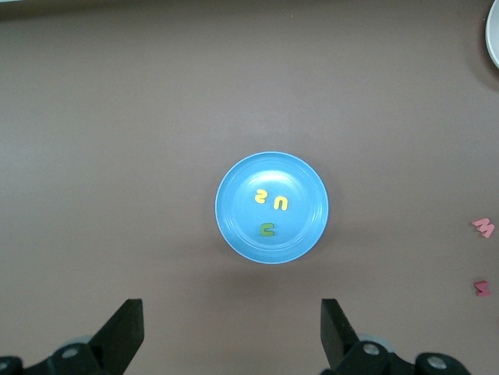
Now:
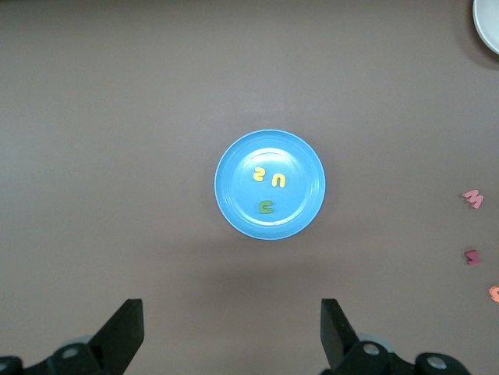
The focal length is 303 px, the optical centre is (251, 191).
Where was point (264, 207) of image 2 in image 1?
[265, 230]
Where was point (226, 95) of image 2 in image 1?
[230, 115]
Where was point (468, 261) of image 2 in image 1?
[478, 292]
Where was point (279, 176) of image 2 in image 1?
[281, 199]
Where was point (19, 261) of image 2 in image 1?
[20, 275]
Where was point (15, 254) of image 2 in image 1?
[16, 268]
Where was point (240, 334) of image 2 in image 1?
[238, 358]
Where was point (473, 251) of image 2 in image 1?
[483, 283]
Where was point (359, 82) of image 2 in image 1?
[365, 104]
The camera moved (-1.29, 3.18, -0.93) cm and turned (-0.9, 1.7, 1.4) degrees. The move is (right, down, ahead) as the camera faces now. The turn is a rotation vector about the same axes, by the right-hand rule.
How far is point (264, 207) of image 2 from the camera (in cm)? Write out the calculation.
In image 1: (265, 230)
Lens distortion: small
Corrected for the turn = (265, 230) rotated by (0.9, -1.7, -1.4) degrees = (257, 225)
Disparity in y = 225 − 207 = 18 px
Pixels from centre = 225 − 191 = 34 px
Depth = (focal length × move down − pixels from centre × move ahead) / disparity = (303 × 3.18 − 34 × (-0.93)) / 18 = (963.54 − (-31.62)) / 18 = 995.16 / 18 = 55.3 cm
